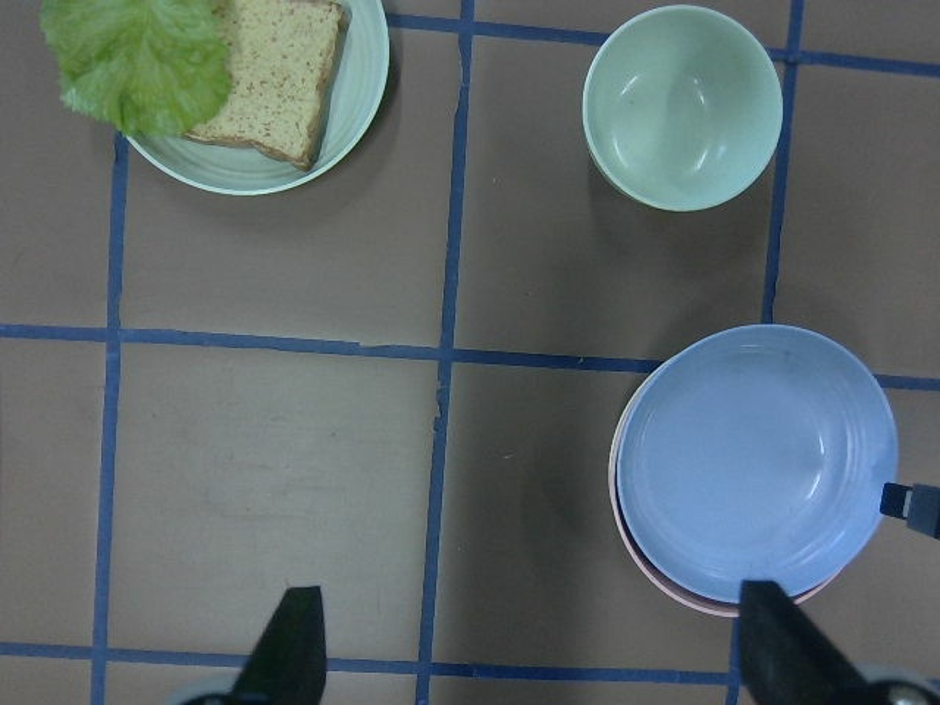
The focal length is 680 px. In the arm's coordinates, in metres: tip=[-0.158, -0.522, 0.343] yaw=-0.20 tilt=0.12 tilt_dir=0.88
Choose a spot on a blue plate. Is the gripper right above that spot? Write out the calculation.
Blue plate: at (755, 444)
Spot straight below the gripper: (467, 430)
Offset right in the image ≈ 0.218 m
Offset up in the image ≈ -0.014 m
Image right, in the arm's axes = (cos(yaw), sin(yaw)) = (cos(-0.20), sin(-0.20)) = (0.980, -0.199)
Image up, in the arm's axes = (-sin(yaw), cos(yaw)) = (0.199, 0.980)
Move = offset right × image right + offset up × image up = 0.218 × (0.980, -0.199) + (-0.014) × (0.199, 0.980) = (0.211, -0.057) m
Goal = tip + move = (-0.158, -0.522) + (0.211, -0.057) = (0.053, -0.579) m
Length of the move = √(0.211² + (-0.057)²) = 0.219 m
Lined up (within 0.02 m)? 0.219 ≥ 0.02, so no
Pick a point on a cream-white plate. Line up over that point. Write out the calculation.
Cream-white plate: at (223, 169)
Spot straight below the gripper: (467, 430)
Offset right in the image ≈ -0.172 m
Offset up in the image ≈ 0.192 m
Image right, in the arm's axes = (cos(yaw), sin(yaw)) = (cos(-0.20), sin(-0.20)) = (0.980, -0.199)
Image up, in the arm's axes = (-sin(yaw), cos(yaw)) = (0.199, 0.980)
Move = offset right × image right + offset up × image up = -0.172 × (0.980, -0.199) + 0.192 × (0.199, 0.980) = (-0.130, 0.222) m
Goal = tip + move = (-0.158, -0.522) + (-0.130, 0.222) = (-0.288, -0.300) m
Length of the move = √((-0.130)² + 0.222²) = 0.257 m
Lined up before moving (within 0.02 m)? 0.257 ≥ 0.02, so no
